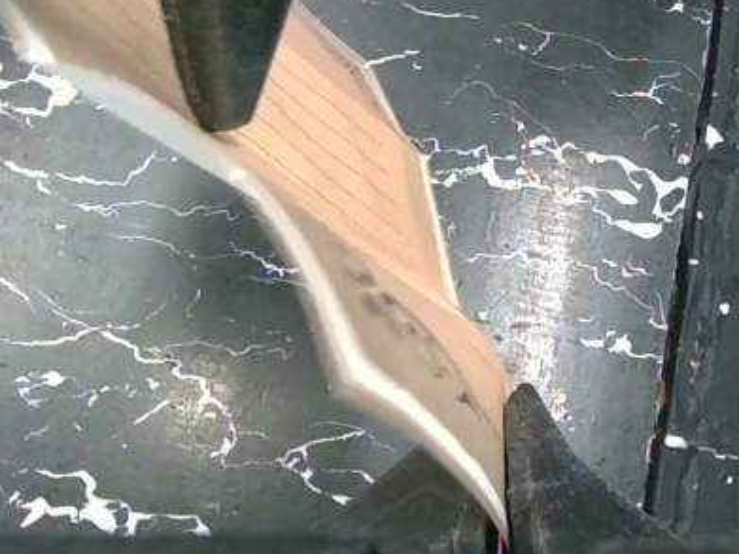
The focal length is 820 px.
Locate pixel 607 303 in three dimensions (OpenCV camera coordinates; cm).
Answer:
(12.3, 1.4, 40.9)

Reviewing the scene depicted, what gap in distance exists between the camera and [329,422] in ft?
1.29

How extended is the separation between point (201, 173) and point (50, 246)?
74 millimetres

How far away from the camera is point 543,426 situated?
0.380ft

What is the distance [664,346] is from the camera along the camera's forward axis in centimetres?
40.6

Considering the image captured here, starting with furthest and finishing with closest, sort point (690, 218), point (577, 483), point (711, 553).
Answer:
point (690, 218)
point (577, 483)
point (711, 553)

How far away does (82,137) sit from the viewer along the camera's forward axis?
411 mm

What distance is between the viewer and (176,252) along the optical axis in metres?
0.40

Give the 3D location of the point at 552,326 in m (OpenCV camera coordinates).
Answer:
(0.093, 0.025, 0.405)

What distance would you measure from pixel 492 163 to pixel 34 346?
0.755 feet

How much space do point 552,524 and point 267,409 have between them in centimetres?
32.0

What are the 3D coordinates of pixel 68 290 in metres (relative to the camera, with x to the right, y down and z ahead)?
(-0.133, 0.006, 0.398)

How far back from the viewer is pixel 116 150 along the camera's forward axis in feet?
1.35

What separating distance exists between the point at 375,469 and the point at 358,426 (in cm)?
2.2

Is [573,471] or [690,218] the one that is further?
[690,218]

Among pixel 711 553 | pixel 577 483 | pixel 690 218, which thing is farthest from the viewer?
pixel 690 218

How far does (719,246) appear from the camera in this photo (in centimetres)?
41.8

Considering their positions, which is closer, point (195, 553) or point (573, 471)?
point (195, 553)

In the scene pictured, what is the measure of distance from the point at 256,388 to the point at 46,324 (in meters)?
0.10

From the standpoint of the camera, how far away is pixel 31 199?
40.4 centimetres

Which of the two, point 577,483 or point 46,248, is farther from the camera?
point 46,248

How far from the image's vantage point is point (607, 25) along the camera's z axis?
437 mm

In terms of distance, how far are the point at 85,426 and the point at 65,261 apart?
7.5cm
